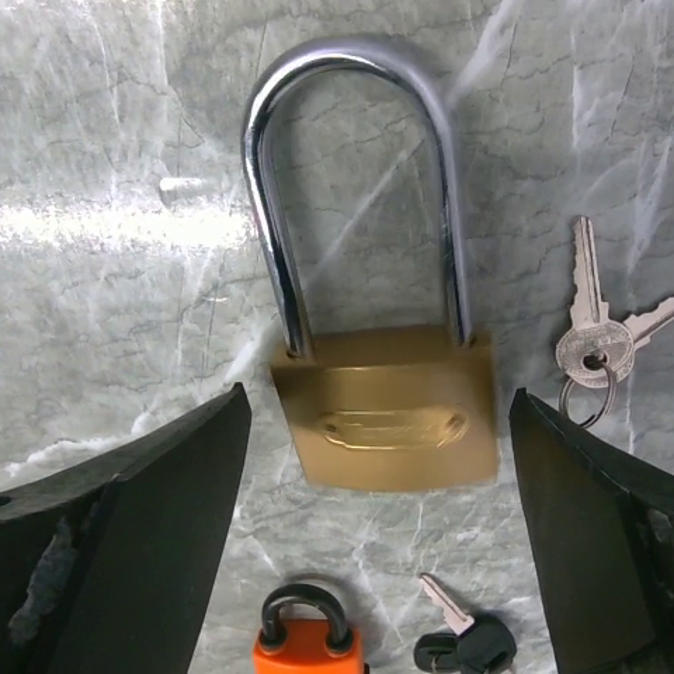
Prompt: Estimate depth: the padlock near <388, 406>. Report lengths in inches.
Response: About 5.5 in from the camera.

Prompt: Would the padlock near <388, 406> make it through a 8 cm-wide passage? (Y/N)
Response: Y

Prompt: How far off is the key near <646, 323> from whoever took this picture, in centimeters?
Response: Close to 14.1 cm.

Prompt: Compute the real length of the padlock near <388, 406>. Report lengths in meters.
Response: Probably 0.113 m.

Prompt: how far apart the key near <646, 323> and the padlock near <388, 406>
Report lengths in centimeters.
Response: It's about 6.9 cm.

